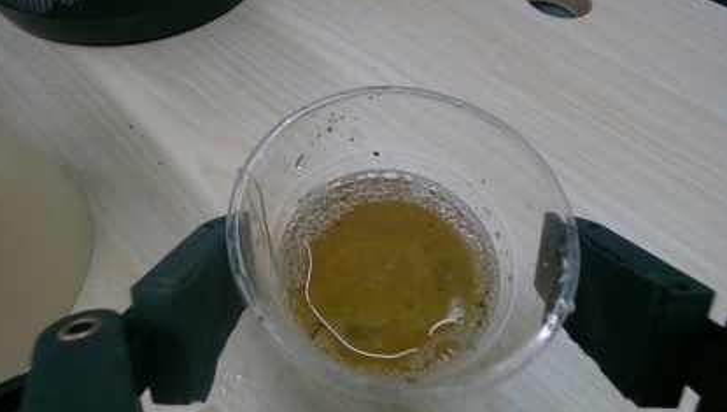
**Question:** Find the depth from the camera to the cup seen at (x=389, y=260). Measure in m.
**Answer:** 0.099

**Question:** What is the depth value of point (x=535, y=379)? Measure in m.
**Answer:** 0.151

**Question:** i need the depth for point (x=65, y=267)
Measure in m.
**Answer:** 0.154

